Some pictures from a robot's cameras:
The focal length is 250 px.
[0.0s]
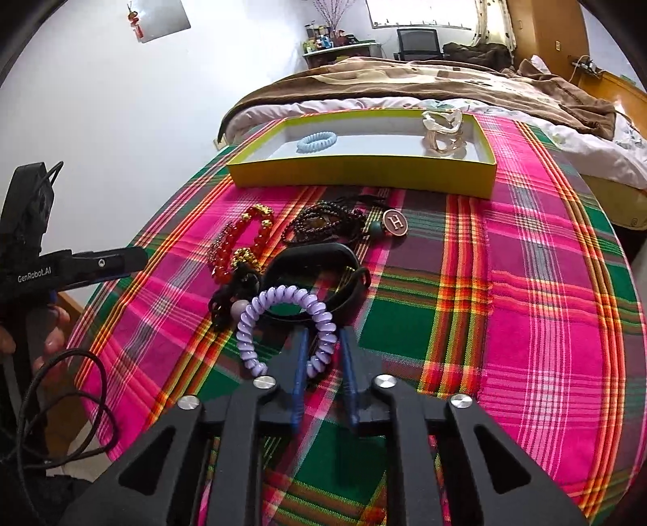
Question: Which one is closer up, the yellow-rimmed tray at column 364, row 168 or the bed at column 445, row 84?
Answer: the yellow-rimmed tray

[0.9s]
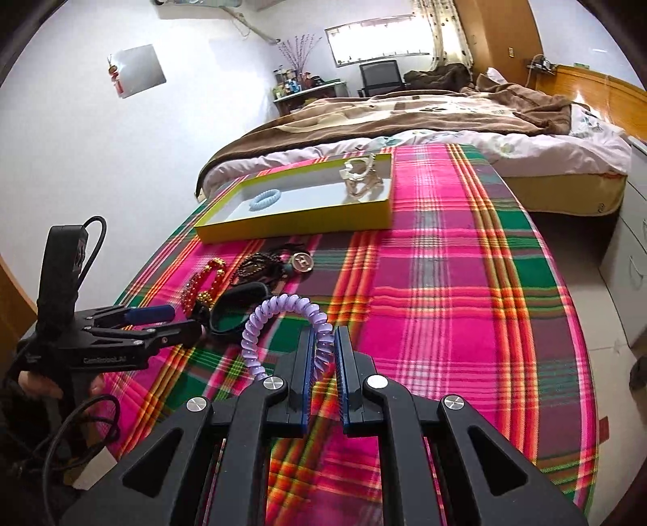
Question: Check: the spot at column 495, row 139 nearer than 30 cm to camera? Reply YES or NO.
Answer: NO

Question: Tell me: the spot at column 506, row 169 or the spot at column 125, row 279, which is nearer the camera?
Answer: the spot at column 506, row 169

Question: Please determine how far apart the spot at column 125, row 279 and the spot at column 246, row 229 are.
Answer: approx. 132.1 cm

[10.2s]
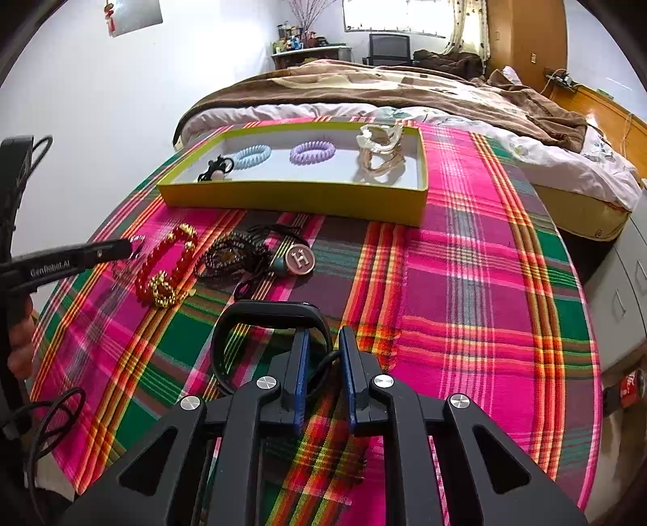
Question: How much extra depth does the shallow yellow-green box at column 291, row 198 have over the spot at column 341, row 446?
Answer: approx. 9.8 cm

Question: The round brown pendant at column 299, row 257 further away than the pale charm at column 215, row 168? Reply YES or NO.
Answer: NO

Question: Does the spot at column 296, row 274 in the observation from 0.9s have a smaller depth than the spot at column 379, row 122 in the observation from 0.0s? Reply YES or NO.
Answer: YES

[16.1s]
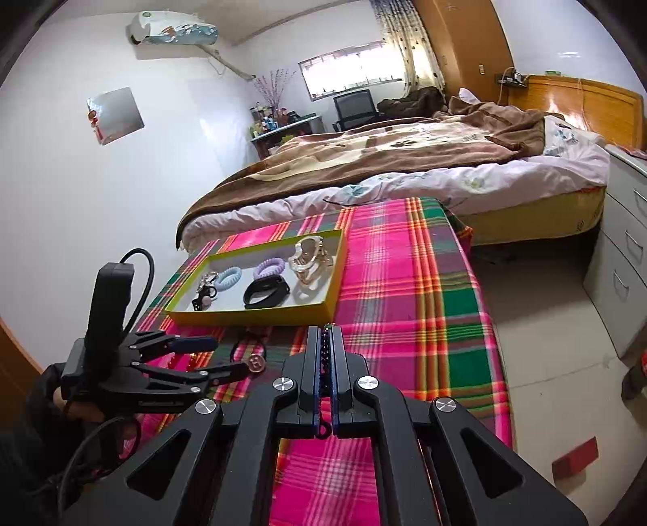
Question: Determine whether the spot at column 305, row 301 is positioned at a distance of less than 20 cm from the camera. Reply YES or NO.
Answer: NO

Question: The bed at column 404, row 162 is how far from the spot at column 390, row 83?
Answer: approx. 218.5 cm

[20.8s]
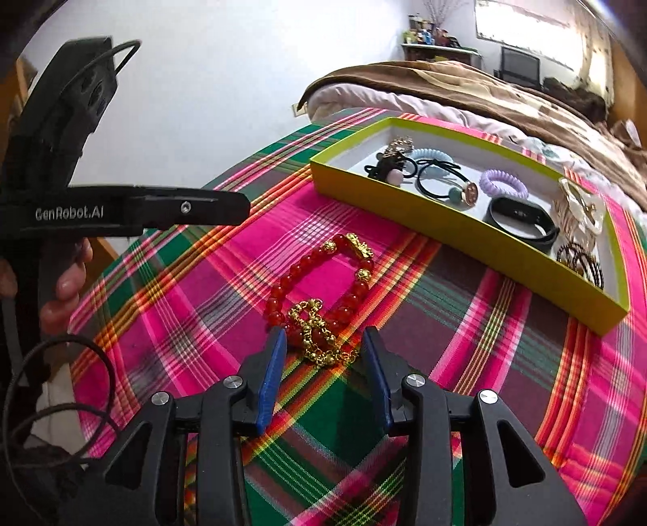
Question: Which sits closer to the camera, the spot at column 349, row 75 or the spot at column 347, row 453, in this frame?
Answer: the spot at column 347, row 453

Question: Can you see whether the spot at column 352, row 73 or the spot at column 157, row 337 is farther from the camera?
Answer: the spot at column 352, row 73

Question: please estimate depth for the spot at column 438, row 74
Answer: approx. 64.7 cm

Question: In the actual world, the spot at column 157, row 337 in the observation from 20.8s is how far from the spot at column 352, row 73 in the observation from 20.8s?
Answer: approx. 91.6 cm

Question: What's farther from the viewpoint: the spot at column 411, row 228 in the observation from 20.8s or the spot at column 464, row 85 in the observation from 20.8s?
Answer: the spot at column 464, row 85 in the observation from 20.8s

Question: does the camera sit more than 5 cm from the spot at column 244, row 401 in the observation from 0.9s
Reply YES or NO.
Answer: YES

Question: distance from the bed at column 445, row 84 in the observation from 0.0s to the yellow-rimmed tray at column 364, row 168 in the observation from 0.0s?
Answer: approx. 85.9 cm

